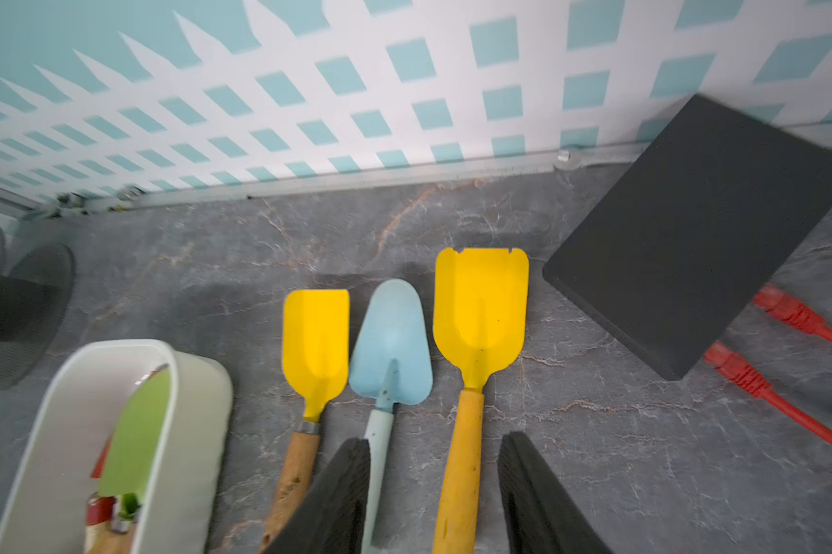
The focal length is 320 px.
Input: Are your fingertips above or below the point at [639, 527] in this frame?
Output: above
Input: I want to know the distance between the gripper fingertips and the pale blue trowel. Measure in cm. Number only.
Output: 16.8
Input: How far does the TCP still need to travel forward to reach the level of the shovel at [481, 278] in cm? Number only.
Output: 16.1
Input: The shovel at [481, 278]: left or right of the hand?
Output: right
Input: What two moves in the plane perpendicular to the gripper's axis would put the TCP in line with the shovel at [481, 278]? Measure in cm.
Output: 3.5 to the right, 2.4 down
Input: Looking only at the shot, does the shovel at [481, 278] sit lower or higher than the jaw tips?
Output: higher
